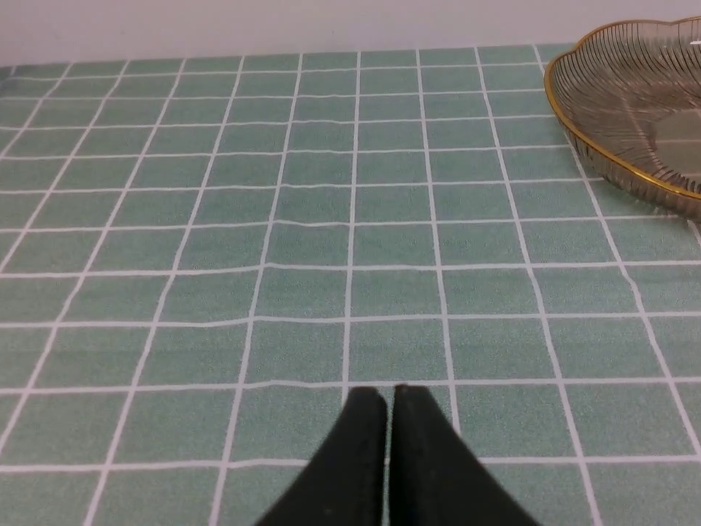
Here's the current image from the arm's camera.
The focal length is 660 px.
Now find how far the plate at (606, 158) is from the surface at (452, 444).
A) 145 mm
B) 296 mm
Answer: B)
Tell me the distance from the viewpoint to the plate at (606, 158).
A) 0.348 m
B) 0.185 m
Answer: A)
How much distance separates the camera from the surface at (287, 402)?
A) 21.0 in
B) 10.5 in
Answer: B)
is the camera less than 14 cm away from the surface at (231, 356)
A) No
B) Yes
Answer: A)
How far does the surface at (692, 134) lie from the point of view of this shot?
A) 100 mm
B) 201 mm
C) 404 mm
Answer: C)
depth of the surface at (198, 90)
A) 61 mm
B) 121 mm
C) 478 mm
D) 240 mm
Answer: C)
